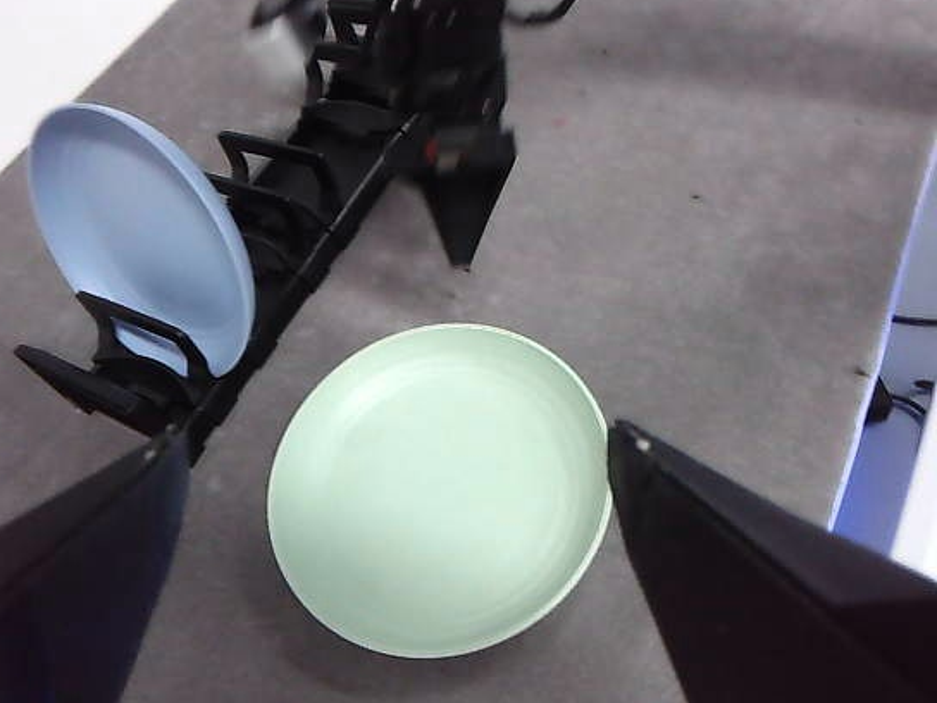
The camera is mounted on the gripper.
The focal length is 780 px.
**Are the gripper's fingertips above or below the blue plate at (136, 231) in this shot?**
The gripper's fingertips appear below the blue plate at (136, 231) in the shot.

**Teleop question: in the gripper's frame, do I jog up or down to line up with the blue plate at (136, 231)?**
To aim directly at the blue plate at (136, 231), the end effector must shift, in its own frame, down.

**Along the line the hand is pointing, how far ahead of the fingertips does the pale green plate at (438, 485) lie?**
Along the gripper's pointing direction, the pale green plate at (438, 485) lies ahead of the fingertips by 0.28 m.

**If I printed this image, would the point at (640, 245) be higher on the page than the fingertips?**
Yes.

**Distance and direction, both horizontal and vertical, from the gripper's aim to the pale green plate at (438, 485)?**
In the wrist camera view, aligning the jaws with the pale green plate at (438, 485) takes a move of 0.02 m to the right and 0.20 m down.

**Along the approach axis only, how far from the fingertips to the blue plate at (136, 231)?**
The fingertips would draw level with the blue plate at (136, 231) after a forward move of 0.40 m.

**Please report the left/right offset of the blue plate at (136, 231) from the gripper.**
Centering the tool tip on the blue plate at (136, 231) calls for a sideways translation of 0.18 m to the left.

